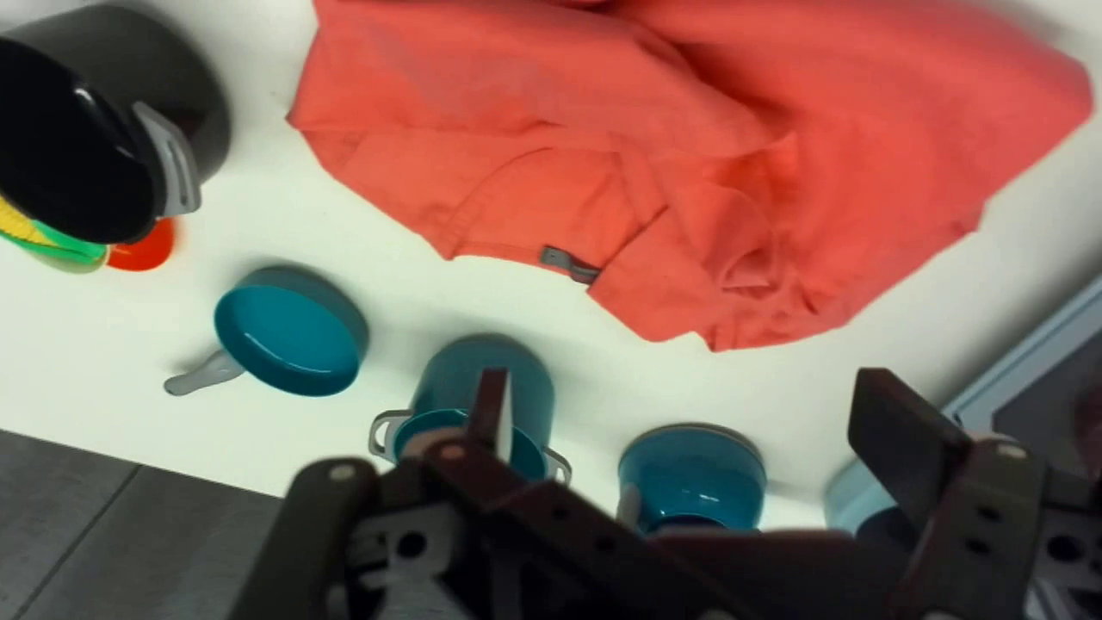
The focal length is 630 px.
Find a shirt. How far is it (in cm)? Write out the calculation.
Location: (653, 163)
Opposite edges: (332, 176), (1018, 176)
Size in pixels = 1018 - 332 = 686 px
Physical size: about 38.3 cm
Distance from the camera = focal length * physical size / size in pixels = 630 * 38.3 / 686 = 35.2 cm
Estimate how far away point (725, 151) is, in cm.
32.2
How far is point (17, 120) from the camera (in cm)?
35.7
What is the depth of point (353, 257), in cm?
45.7
